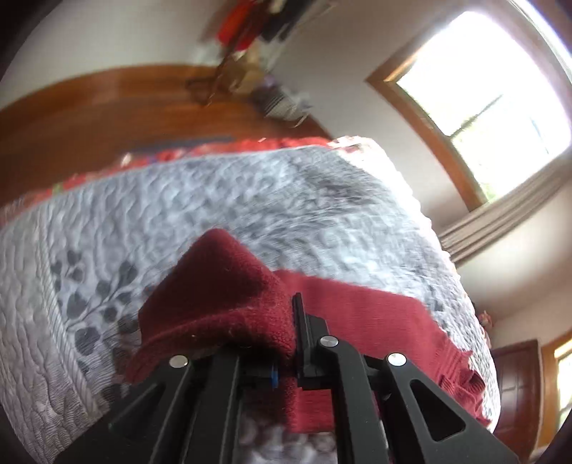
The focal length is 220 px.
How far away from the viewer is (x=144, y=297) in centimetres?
18.1

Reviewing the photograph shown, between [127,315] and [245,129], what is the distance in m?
1.657

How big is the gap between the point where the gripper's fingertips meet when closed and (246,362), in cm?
6.3

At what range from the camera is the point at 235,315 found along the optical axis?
0.083 metres

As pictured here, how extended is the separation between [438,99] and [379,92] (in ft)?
1.721

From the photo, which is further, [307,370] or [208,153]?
[208,153]

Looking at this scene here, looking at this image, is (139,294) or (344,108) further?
(344,108)

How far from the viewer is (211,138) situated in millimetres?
1270

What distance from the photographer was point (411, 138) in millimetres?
1444

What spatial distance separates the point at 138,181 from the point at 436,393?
0.333m

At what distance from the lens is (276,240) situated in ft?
0.821

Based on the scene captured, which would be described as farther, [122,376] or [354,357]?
[122,376]

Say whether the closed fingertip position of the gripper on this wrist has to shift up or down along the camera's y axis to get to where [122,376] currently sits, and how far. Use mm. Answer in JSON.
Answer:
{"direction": "down", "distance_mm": 68}

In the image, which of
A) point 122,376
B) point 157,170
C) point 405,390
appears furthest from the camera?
point 157,170

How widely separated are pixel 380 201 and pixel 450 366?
348mm

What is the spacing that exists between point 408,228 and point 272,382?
1.330 feet

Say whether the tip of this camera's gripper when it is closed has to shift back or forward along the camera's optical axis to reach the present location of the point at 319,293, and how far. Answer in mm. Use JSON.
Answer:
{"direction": "forward", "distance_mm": 73}

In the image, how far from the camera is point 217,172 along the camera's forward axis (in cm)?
31.6

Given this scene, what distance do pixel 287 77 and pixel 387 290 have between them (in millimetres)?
2282

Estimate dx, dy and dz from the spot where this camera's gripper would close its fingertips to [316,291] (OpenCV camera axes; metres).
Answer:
(0.030, 0.012, 0.074)

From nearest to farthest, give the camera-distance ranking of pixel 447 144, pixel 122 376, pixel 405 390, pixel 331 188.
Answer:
pixel 405 390, pixel 122 376, pixel 331 188, pixel 447 144

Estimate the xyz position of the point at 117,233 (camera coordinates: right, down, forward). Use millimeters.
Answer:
(-188, -10, 193)

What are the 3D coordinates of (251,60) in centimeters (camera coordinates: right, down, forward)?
(-29.2, -157.6, 140.2)

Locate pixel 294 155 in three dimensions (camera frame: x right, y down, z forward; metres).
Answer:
(0.020, -0.196, 0.465)

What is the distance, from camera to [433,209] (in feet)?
5.051

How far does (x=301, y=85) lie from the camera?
1.735 m

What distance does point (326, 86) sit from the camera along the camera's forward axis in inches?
63.97
